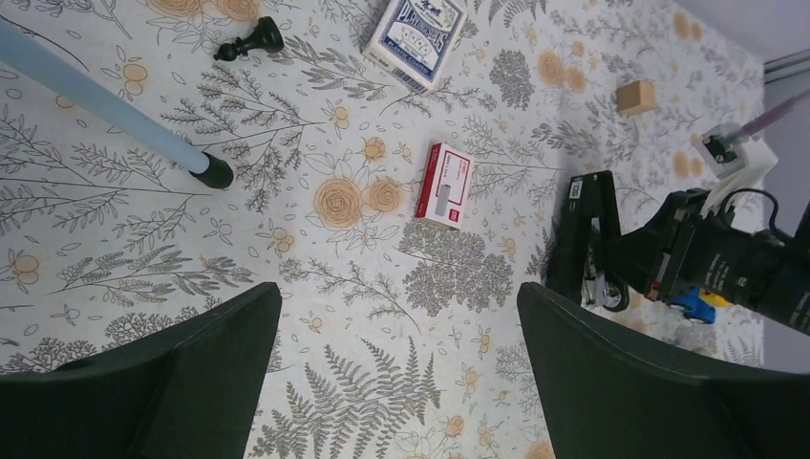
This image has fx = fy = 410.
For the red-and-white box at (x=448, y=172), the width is 1.6 inches.
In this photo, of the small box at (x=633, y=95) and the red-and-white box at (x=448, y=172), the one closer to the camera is the red-and-white box.
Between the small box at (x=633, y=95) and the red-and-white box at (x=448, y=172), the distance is 11.3 inches.
